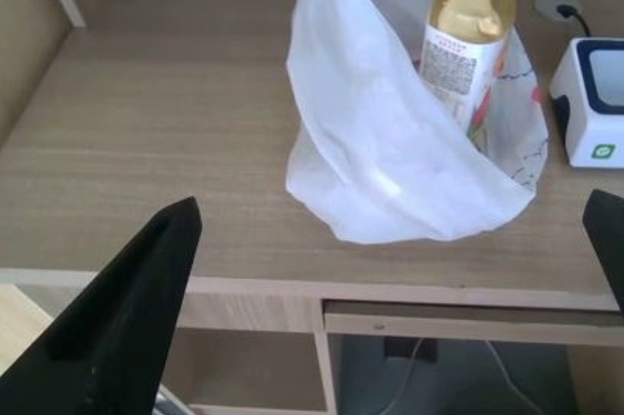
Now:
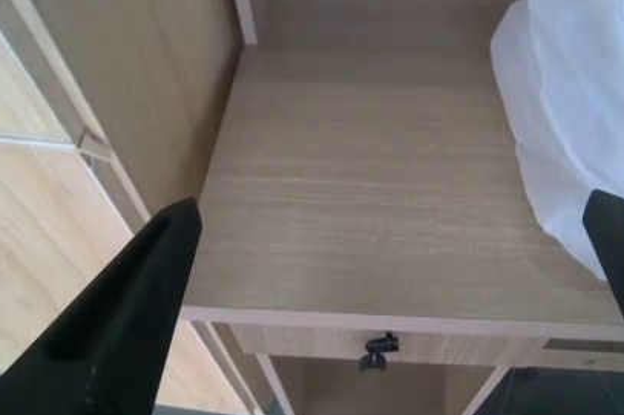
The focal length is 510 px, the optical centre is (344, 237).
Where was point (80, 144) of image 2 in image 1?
out of view
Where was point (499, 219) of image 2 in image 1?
[265, 186]
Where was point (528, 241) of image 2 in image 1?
[286, 205]
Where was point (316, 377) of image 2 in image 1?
[208, 358]
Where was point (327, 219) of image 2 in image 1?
[102, 187]
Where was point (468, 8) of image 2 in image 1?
out of view
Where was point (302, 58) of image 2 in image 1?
[125, 40]
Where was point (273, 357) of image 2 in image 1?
hidden
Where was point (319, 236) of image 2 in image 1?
[91, 202]
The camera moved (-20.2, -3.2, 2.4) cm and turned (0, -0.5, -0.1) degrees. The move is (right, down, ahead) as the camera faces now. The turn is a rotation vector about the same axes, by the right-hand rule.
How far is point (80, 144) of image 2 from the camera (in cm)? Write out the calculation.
Match in image 1: out of view, so can't triangulate
Estimated depth ~ 34.8 cm
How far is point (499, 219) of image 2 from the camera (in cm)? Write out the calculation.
Match in image 1: (265, 186)
Lens distortion: small
Corrected for the turn = (265, 186) rotated by (0, 0.5, 0.1) degrees = (270, 186)
Shift in x = 270 - 499 = -229 px
Pixels from centre = 270 - 344 = -74 px
Depth = (focal length * move right - pixels from centre * move ahead) / shift = (510 * (-20.2) - (-74) * 2.4) / (-229) = (-10302 - (-177.6)) / (-229) = -10124.4 / (-229) = 44.2 cm
